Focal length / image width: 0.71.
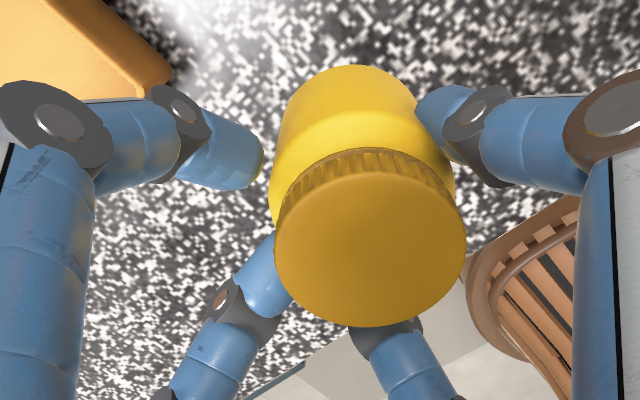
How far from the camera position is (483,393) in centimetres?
179.7

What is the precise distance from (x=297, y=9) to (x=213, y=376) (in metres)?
0.227

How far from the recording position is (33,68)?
31.0 cm

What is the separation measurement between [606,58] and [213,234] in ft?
1.003

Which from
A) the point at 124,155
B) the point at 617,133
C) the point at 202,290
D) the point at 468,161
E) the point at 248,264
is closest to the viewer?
the point at 617,133

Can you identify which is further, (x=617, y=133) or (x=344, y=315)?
(x=344, y=315)

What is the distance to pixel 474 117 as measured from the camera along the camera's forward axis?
116mm

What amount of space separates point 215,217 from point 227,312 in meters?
0.224

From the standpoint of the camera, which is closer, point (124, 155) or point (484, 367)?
point (124, 155)

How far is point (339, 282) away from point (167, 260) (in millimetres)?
300

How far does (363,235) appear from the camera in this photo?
118 mm

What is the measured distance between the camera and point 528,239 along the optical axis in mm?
1089

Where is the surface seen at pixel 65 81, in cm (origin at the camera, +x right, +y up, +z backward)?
(-17.3, 8.0, -31.3)

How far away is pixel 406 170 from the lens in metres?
0.112

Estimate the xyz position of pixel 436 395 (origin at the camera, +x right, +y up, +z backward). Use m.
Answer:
(0.037, -0.061, -0.145)

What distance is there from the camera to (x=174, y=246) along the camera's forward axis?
384 millimetres

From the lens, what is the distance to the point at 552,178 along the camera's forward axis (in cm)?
9.5

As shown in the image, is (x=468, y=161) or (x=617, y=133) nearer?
(x=617, y=133)

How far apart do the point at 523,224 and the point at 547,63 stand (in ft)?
2.787

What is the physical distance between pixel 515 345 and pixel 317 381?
2.755ft

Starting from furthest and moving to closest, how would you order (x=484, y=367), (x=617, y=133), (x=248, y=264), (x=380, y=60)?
(x=484, y=367), (x=380, y=60), (x=248, y=264), (x=617, y=133)

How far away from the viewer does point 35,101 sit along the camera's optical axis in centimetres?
8.4

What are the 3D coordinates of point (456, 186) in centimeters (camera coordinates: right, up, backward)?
(10.2, 1.0, -34.5)
